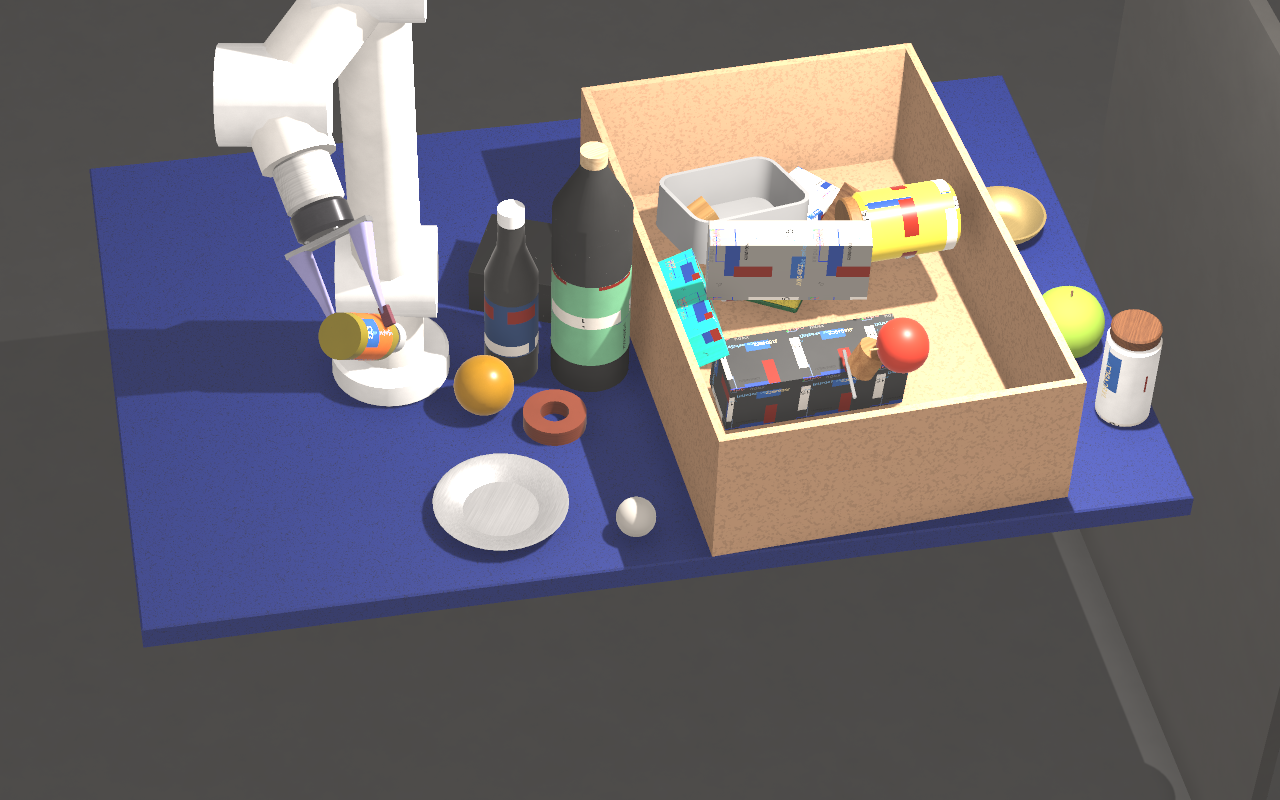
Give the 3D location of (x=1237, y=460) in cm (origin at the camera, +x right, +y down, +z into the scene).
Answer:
(70.5, 7.1, 372.7)

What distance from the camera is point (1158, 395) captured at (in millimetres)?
3985

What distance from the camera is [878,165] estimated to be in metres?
3.823

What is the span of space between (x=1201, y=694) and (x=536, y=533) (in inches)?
40.94

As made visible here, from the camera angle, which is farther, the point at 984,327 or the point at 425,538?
the point at 984,327

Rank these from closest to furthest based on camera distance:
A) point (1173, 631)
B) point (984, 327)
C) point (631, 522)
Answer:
point (631, 522), point (984, 327), point (1173, 631)

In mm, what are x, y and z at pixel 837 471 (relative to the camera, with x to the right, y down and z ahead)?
(207, 75, 3305)

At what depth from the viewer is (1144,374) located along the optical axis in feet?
11.309

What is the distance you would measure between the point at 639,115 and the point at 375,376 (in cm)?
46.9

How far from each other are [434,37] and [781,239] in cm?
187.6

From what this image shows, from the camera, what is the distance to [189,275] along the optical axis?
365.0 centimetres

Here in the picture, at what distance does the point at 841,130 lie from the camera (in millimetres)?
3781

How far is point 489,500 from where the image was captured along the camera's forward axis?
3.393 m

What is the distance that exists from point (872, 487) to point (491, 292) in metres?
0.472

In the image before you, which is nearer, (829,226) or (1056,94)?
(829,226)

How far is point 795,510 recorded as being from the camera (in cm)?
333.0

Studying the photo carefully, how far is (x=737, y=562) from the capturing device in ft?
11.019
